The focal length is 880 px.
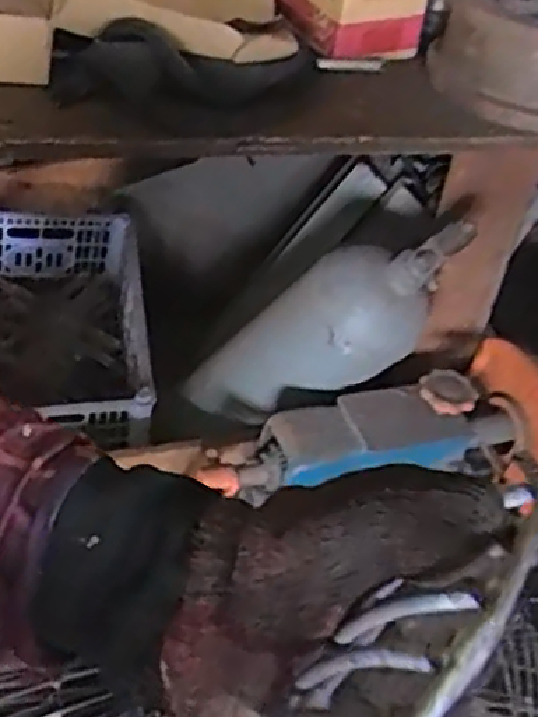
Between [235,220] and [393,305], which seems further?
[235,220]

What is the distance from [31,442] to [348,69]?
2.531 feet

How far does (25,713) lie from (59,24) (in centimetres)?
79.3

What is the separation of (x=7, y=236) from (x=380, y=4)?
2.574 feet

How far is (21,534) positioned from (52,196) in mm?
1609

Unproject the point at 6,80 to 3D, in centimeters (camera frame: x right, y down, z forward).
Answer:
(-26.6, -28.2, 86.1)

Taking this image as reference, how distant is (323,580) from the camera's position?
26.3 cm

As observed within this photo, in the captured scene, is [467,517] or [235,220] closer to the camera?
[467,517]

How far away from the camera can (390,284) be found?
3.337 ft

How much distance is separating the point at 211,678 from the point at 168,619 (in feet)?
0.094

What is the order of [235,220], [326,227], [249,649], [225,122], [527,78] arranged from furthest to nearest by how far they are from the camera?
[235,220] → [326,227] → [527,78] → [225,122] → [249,649]

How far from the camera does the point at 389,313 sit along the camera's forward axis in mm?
1029

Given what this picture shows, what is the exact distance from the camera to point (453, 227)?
94.7 cm

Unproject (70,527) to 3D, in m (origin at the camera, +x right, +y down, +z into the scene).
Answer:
(-0.068, 0.058, 0.295)

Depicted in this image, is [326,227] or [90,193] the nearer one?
[326,227]

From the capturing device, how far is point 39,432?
318 millimetres

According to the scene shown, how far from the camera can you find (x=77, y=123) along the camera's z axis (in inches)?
33.04

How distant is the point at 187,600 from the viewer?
0.288 metres

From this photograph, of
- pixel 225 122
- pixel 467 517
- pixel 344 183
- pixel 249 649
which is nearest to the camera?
pixel 467 517

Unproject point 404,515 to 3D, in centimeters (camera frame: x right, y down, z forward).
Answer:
(3.6, 4.2, 24.2)

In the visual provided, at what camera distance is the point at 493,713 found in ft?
3.971

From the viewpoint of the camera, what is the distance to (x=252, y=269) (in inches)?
66.37

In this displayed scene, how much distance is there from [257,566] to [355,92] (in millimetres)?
746
